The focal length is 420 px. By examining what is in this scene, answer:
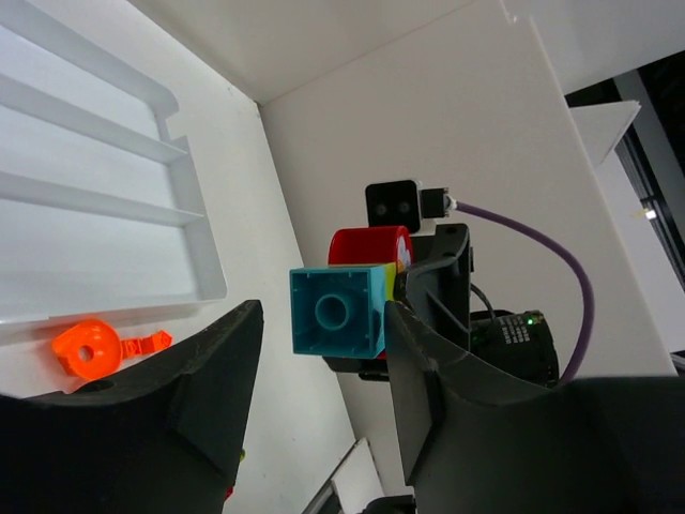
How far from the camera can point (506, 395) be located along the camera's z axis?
0.215ft

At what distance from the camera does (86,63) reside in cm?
41.5

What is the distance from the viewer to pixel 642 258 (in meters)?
1.972

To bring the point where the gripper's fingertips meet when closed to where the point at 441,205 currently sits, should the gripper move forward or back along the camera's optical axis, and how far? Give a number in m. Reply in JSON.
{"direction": "forward", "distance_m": 0.178}

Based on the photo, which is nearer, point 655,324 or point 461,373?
point 461,373

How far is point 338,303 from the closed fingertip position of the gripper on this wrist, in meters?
0.009

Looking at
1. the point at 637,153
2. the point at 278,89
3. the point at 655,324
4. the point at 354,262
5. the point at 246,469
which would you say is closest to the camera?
the point at 354,262

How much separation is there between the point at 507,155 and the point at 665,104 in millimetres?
3913

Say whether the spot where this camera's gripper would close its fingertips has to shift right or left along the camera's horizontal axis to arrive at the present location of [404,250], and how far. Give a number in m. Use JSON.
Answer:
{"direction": "right", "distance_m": 0.035}

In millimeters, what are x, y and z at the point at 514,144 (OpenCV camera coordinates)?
(309, -217, 759)

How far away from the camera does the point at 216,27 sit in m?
0.651

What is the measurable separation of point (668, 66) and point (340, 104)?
388.7cm

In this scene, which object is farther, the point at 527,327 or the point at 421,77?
the point at 421,77

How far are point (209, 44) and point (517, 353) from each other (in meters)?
0.668

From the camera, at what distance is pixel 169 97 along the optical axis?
497 mm

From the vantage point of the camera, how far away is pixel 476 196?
772 mm

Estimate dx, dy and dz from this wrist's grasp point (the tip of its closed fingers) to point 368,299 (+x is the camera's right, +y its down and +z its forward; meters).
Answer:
(0.014, -0.003, 0.001)

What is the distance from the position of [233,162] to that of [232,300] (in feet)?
0.820

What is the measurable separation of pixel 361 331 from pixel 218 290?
356 millimetres

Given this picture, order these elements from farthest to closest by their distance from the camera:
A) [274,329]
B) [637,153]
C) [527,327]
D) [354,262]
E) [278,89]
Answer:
[637,153] > [278,89] > [274,329] > [527,327] > [354,262]

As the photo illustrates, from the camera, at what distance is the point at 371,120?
83.7cm

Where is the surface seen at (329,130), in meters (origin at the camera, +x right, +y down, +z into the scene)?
(-0.032, -0.274, 0.862)

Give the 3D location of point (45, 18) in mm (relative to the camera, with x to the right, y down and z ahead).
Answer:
(-255, -208, 354)

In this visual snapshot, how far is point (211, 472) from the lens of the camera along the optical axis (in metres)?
0.089

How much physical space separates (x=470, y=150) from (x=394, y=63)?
9.28 inches

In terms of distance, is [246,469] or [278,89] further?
[278,89]

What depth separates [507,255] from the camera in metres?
0.752
